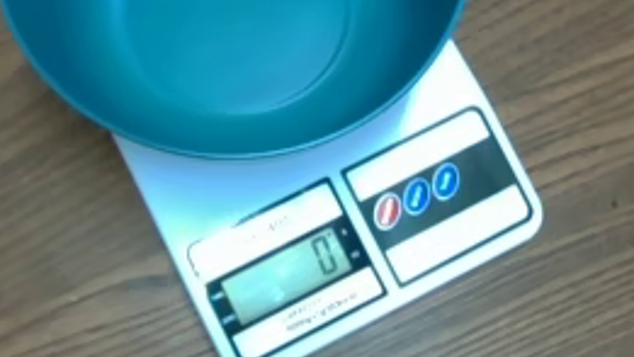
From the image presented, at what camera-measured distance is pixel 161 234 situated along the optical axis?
0.325m

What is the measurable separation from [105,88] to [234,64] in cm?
5.8

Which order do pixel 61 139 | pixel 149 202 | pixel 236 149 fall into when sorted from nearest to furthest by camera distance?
pixel 236 149
pixel 149 202
pixel 61 139

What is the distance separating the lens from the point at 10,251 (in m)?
0.342

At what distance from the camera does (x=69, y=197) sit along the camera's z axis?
35.0 centimetres

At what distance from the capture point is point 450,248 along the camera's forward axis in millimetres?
339

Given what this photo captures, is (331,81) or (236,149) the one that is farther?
(331,81)

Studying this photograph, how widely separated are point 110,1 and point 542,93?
200 millimetres

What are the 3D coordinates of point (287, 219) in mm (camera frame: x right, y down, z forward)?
(-13, 17, 332)

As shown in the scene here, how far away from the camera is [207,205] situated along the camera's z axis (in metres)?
0.330

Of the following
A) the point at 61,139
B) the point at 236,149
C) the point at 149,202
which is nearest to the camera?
the point at 236,149

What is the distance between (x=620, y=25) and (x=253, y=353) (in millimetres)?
234

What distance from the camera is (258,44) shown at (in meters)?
0.337

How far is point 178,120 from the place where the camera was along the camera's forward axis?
0.317 meters

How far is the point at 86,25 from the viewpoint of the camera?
315 mm

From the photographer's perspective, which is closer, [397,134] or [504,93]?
[397,134]

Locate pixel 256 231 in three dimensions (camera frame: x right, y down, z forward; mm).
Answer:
(-26, 22, 330)

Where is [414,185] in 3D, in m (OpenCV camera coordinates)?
(0.041, 0.003, 0.340)

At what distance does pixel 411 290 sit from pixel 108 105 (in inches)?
5.73

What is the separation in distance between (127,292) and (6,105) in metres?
0.104

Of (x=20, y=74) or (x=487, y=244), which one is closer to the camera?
(x=487, y=244)

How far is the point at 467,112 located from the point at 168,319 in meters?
0.158

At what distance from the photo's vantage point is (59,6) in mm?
302
